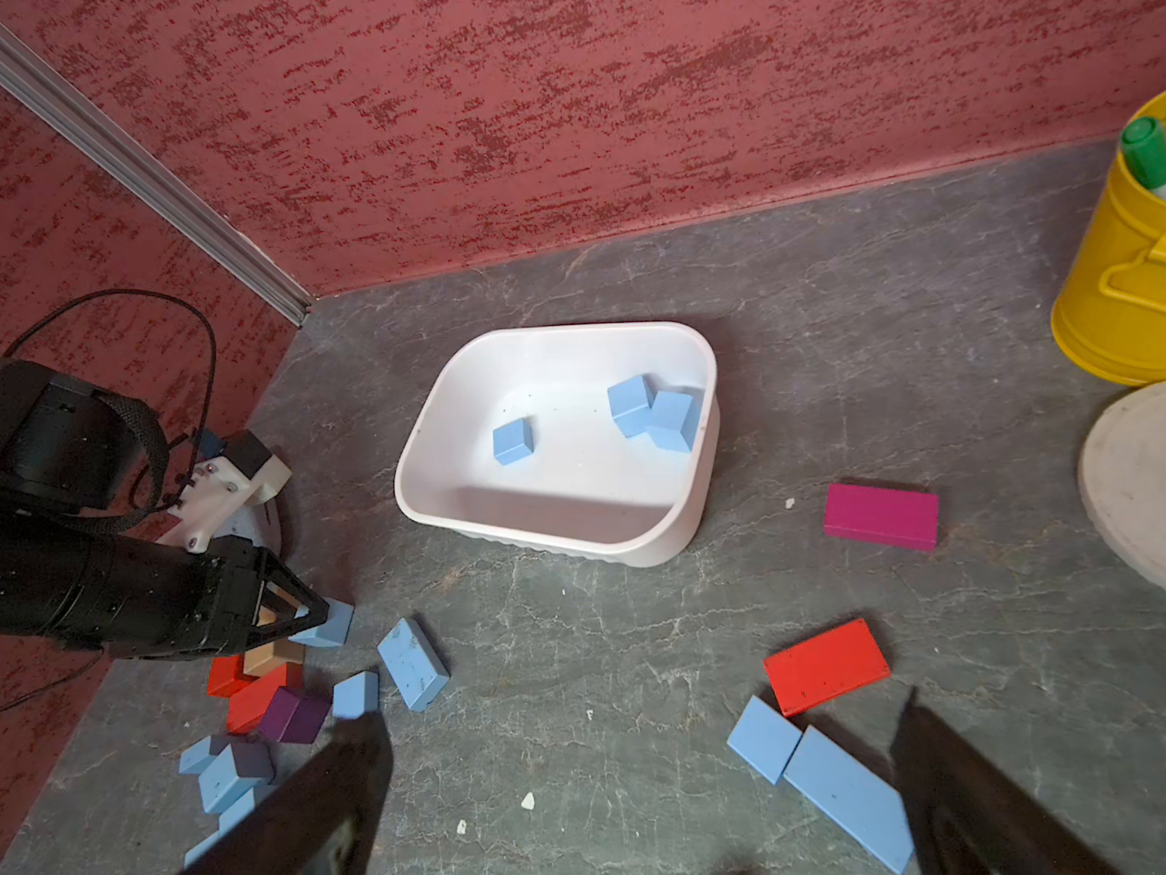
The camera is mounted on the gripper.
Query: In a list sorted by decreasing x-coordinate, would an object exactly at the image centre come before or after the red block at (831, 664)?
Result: After
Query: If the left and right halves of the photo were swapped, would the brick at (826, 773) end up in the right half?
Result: No
